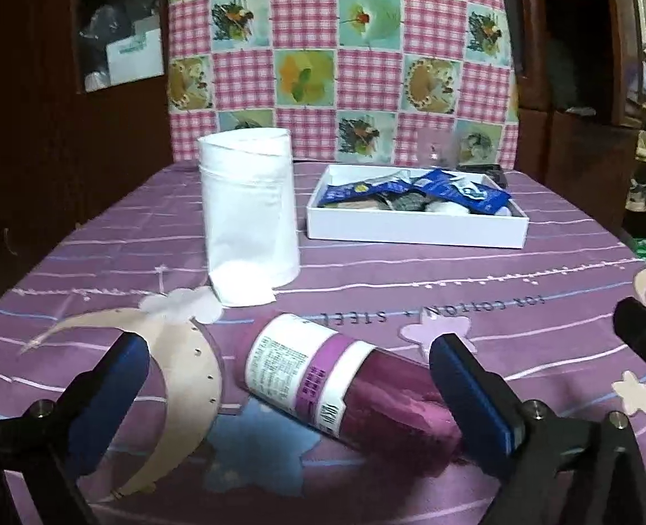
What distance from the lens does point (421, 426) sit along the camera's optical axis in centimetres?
14.4

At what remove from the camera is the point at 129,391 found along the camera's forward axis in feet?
0.283

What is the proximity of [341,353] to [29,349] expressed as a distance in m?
0.282

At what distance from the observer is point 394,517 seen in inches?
5.56

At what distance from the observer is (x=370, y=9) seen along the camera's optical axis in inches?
19.61

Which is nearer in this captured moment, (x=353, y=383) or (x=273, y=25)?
(x=353, y=383)

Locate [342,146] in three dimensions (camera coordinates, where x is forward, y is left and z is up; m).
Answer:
(0.687, -0.044, 0.241)

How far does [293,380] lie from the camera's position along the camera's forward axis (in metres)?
0.178

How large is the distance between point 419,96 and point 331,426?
2.059 ft

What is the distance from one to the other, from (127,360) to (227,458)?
0.401ft

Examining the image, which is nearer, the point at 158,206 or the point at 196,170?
the point at 158,206

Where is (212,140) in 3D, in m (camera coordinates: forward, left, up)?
(0.281, 0.097, 0.109)

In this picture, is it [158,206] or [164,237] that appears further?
[158,206]

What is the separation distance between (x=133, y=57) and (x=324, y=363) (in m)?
0.816

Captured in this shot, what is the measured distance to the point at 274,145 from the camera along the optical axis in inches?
10.49

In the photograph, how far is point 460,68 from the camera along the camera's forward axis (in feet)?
1.824

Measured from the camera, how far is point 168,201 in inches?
21.36

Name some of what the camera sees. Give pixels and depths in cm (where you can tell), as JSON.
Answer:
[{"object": "white box", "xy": [415, 231], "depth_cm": 38.5}, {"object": "clear tube", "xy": [324, 382]}, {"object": "purple tablecloth", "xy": [392, 280], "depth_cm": 33.4}]
